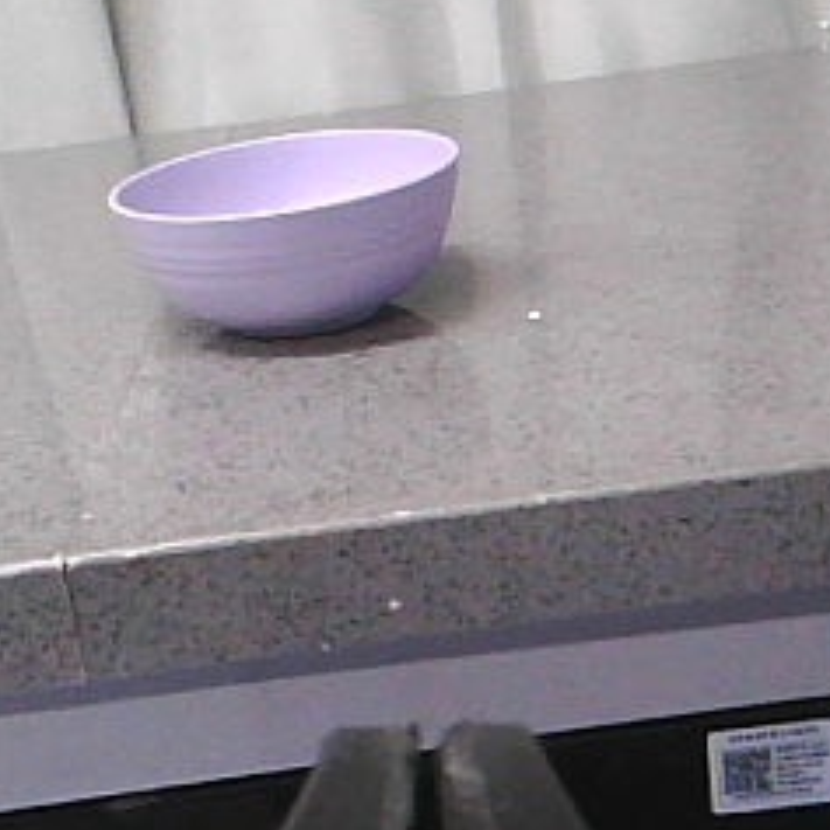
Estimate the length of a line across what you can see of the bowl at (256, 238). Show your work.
Physical span ≈ 11.4 cm
Endpoints: (133, 254), (446, 215)
Apparent span = √((446 - 133)² + (254 - 215)²) = 315 px
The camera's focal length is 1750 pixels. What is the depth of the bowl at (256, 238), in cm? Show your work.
Distance from the camera = focal length · physical span / apparent span = 1750 · 11.4 / 315 = 63.3 cm
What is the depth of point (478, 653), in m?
0.526
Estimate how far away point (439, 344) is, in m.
0.632
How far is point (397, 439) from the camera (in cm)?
54.9
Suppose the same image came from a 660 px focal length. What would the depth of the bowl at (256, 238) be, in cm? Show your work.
Distance from the camera = focal length · physical span / apparent span = 660 · 11.4 / 315 = 23.9 cm
